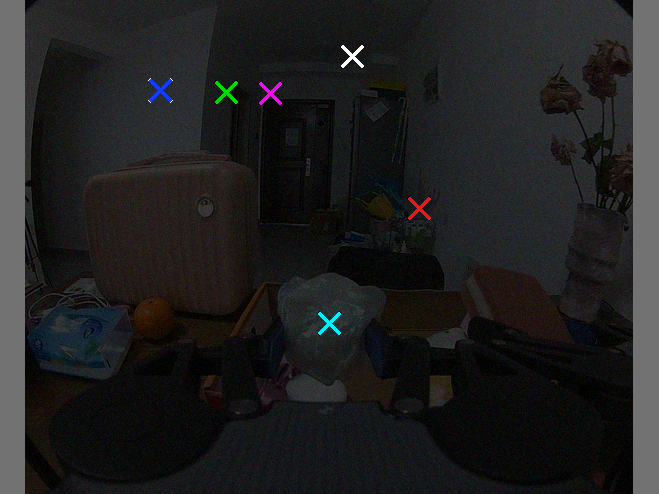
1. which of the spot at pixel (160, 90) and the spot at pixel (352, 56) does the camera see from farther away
spot at pixel (352, 56)
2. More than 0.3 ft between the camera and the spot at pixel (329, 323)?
Yes
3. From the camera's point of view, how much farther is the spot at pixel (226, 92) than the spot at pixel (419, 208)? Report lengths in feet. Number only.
1.3
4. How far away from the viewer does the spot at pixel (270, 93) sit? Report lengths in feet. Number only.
13.3
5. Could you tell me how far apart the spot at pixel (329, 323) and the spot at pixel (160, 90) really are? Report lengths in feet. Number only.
10.0
